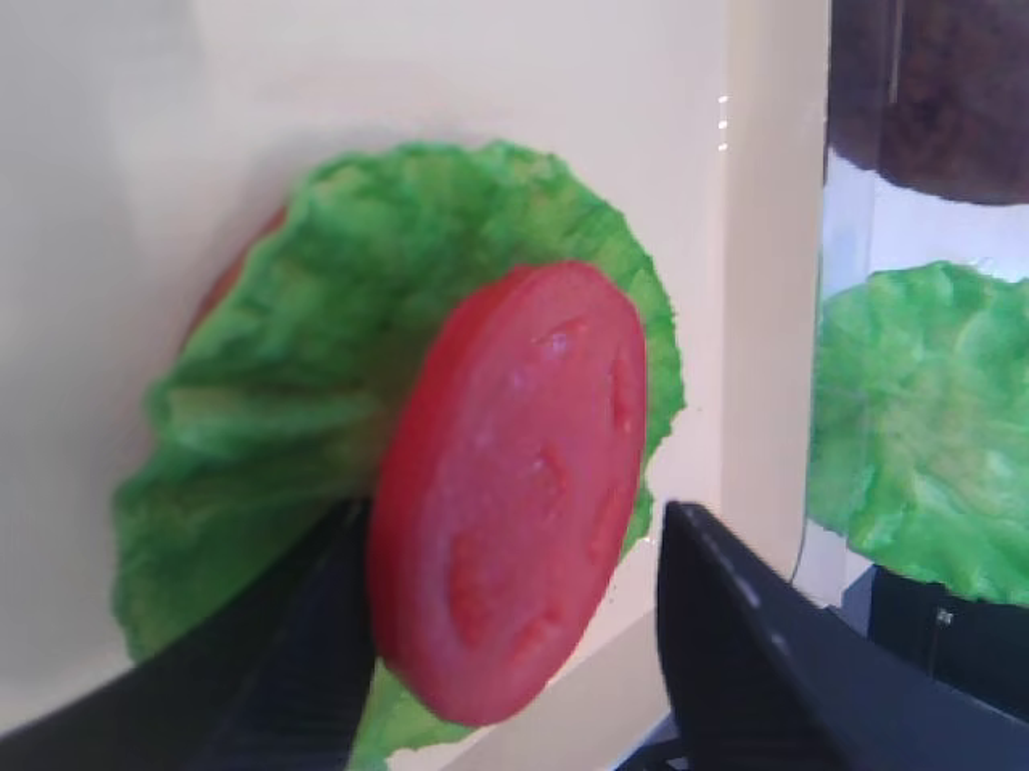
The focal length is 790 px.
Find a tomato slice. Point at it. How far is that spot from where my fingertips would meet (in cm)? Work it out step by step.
Where the fingertips would meet: pixel (523, 532), depth ~ 12.1 cm
Tomato slice: pixel (515, 500), depth ~ 11.9 cm
Ahead = object depth - fingertip depth = 11.9 - 12.1 = -0.2 cm
Right of the fingertips ~ -0.1 cm
Down from the fingertips ~ -0.5 cm
Distance = sqrt(ahead**2 + right**2 + down**2) = sqrt((-0.2)**2 + (-0.1)**2 + (-0.5)**2) = 0.5 cm
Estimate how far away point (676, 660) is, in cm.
11.1
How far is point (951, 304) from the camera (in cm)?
25.7
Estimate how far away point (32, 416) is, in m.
0.116
